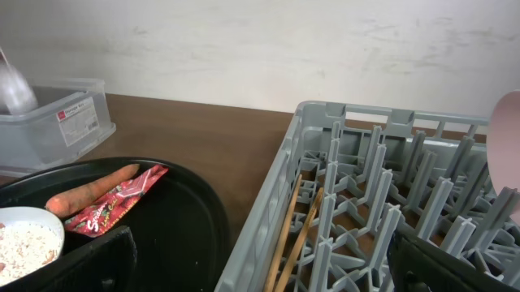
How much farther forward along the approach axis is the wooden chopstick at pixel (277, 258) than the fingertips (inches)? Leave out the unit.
4.6
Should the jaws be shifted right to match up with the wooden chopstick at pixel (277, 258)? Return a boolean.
true
